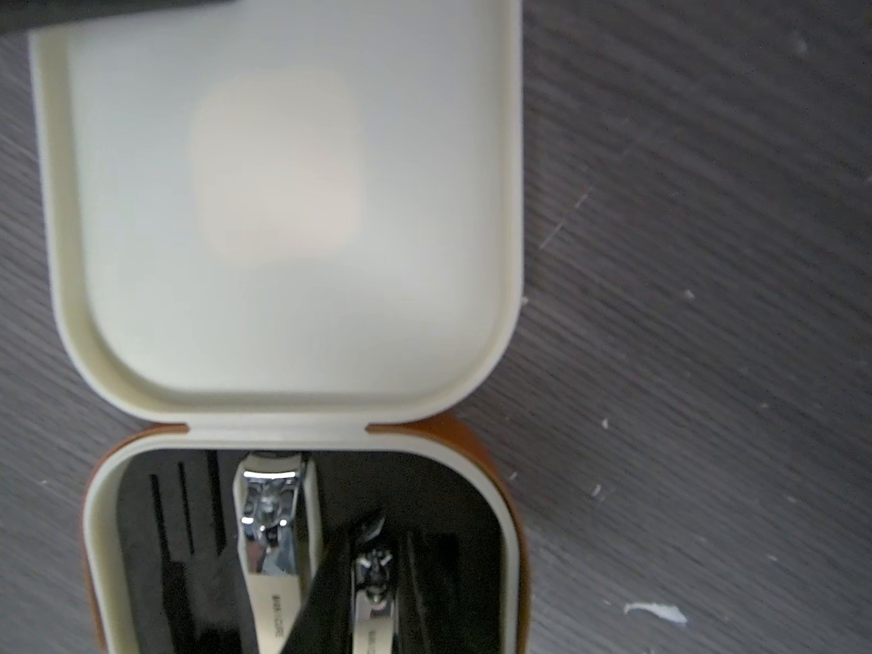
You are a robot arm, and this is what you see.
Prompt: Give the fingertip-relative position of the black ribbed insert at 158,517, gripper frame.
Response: left: 0.061 meters, up: 0.004 meters, forward: 0.004 meters

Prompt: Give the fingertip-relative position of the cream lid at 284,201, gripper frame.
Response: left: 0.024 meters, up: 0.075 meters, forward: 0.023 meters

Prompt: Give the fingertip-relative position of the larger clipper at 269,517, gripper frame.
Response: left: 0.028 meters, up: 0.014 meters, back: 0.003 meters

